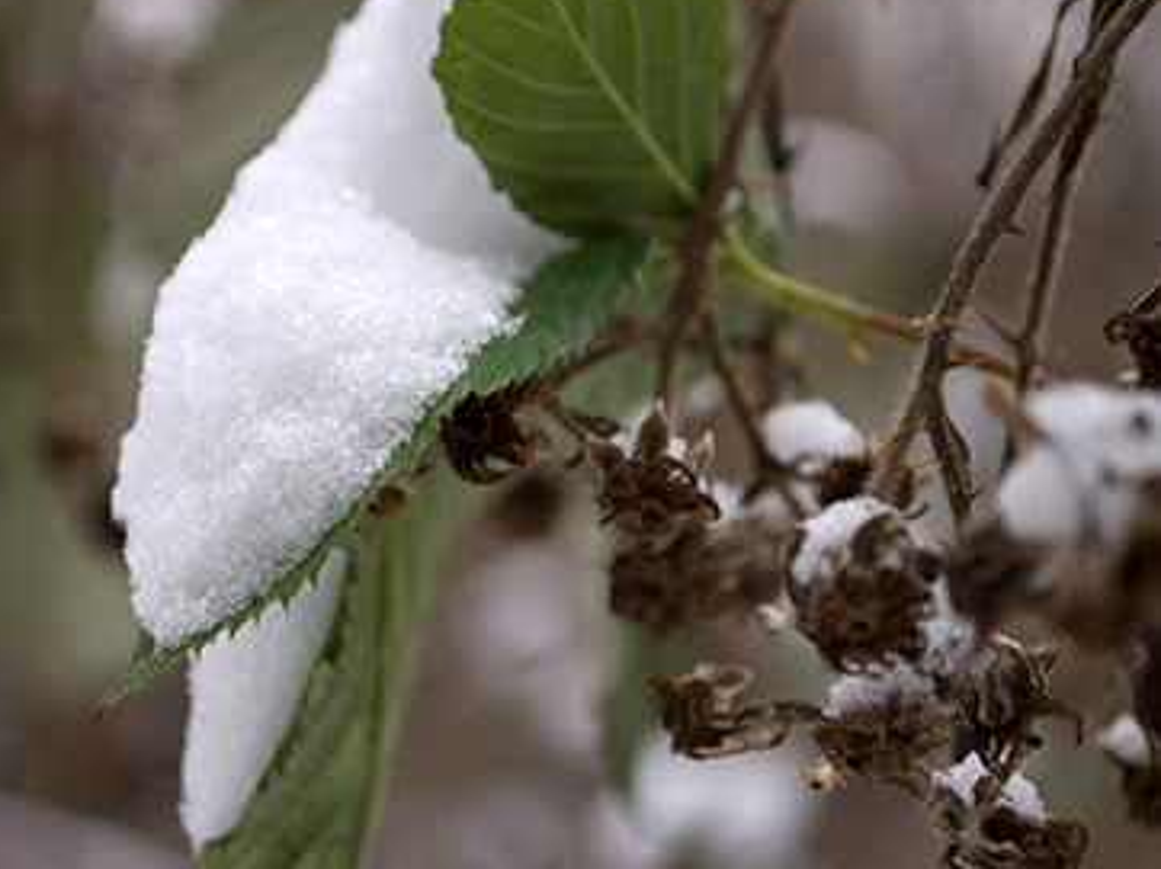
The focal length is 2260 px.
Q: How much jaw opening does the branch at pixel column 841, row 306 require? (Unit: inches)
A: 0.1 in
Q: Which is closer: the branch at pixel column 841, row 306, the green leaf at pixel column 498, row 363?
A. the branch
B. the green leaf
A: B.
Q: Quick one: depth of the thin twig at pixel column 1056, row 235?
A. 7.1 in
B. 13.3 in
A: A.
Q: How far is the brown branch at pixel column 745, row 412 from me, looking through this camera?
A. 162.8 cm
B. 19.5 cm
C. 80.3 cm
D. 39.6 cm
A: B.
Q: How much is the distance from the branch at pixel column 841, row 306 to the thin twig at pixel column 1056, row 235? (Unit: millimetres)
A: 25 mm
